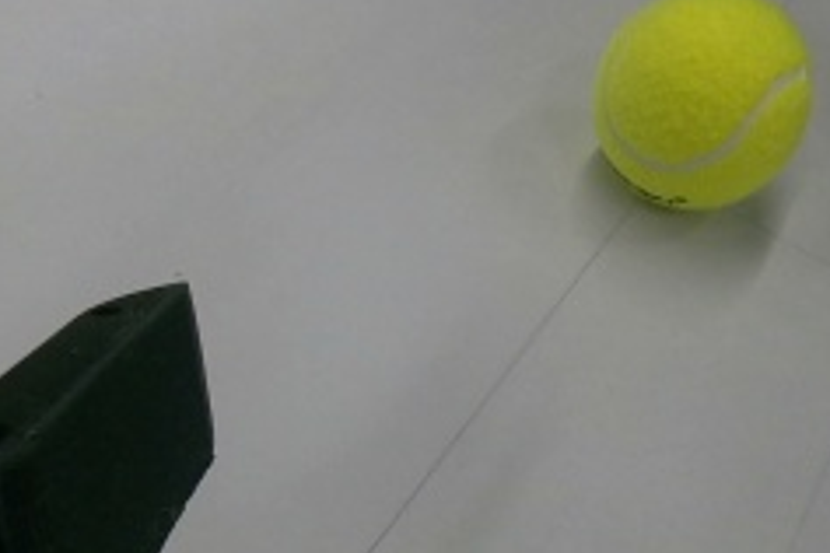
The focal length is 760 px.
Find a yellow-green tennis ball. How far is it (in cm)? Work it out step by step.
Pixel: (702, 78)
Edges: (597, 98), (810, 98)
Size in the image = 810 - 597 = 213 px
Physical size ~ 6.2 cm
Distance from the camera = focal length * physical size / size in the image = 760 * 6.2 / 213 = 22.1 cm
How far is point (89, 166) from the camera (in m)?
0.243
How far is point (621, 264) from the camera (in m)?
0.248
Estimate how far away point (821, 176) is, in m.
0.282
